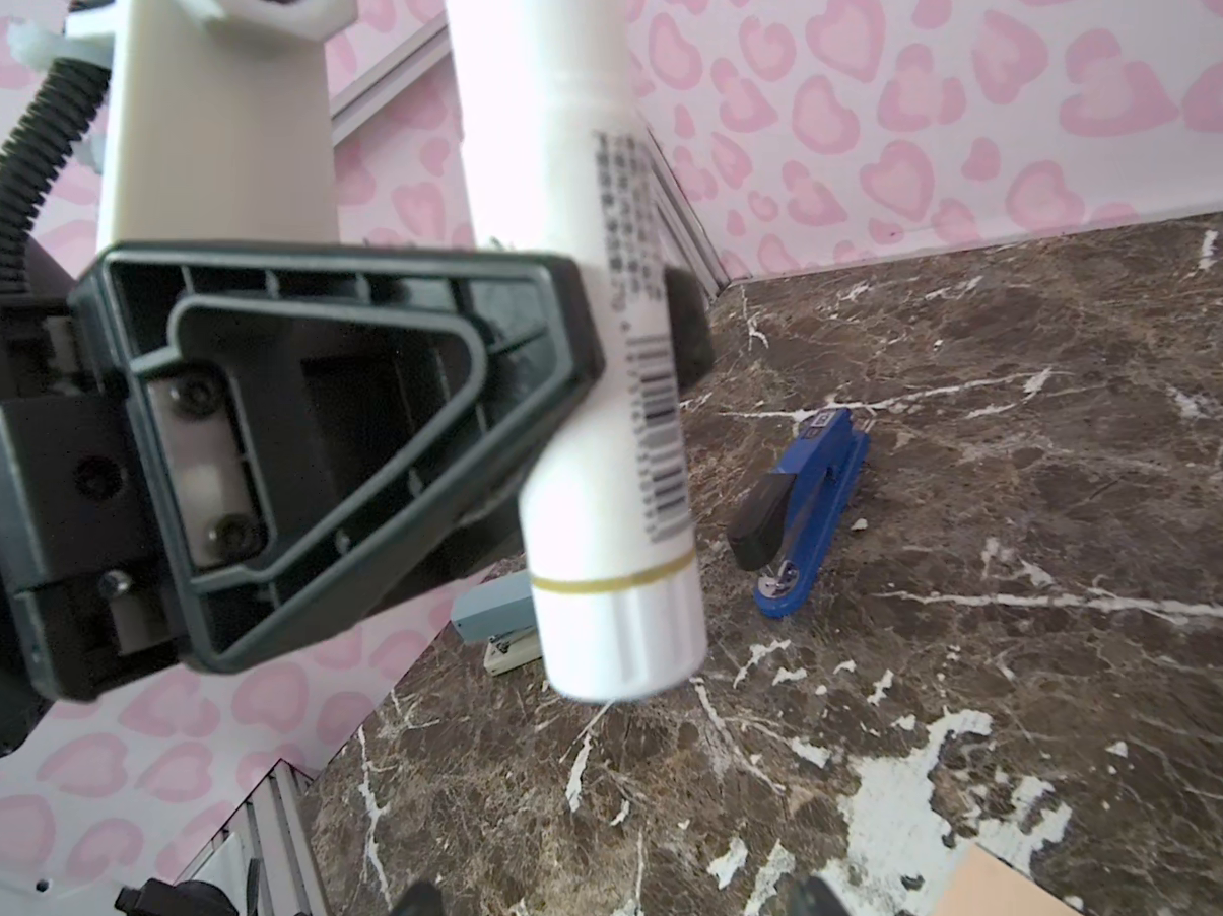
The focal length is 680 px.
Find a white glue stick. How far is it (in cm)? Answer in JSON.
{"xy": [557, 138], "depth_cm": 8.3}
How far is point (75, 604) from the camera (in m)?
0.109
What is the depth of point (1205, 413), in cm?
36.0
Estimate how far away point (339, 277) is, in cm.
9.4
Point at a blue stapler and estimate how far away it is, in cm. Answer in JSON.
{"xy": [780, 532], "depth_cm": 42.6}
